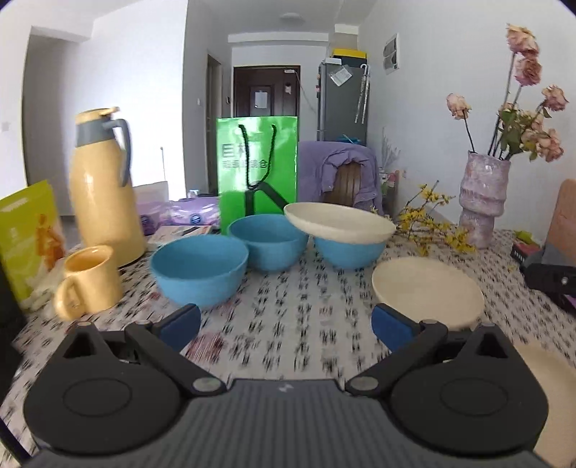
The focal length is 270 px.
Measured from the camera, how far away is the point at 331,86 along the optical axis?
8.815ft

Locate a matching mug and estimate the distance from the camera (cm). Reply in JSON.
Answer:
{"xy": [89, 278], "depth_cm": 31.4}

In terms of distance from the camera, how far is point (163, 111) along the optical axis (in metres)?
2.366

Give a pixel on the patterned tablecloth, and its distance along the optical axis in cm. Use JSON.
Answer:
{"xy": [288, 316], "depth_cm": 36.7}

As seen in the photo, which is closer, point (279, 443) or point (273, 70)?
point (279, 443)

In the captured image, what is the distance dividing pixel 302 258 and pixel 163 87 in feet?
8.869

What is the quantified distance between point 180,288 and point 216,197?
389 mm

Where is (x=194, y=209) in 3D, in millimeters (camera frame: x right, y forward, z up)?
(-224, 630, 74)

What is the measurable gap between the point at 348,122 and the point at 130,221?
2912 mm

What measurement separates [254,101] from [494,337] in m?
5.012

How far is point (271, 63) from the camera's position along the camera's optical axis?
13.234 feet

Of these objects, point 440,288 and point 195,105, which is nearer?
point 440,288

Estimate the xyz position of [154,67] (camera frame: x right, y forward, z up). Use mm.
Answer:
(-1392, 2149, 1811)

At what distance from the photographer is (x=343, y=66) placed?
2557 millimetres

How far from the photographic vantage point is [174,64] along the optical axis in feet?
7.081

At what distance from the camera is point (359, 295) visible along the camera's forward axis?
16.24 inches

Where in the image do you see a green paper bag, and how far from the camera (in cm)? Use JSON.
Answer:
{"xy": [256, 169], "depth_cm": 55.2}

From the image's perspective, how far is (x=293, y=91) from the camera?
4.265 meters

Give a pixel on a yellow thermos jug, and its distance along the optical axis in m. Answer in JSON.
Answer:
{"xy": [103, 187], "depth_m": 0.403}

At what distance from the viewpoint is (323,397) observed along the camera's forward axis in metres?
0.054

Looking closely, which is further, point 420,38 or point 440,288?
point 420,38
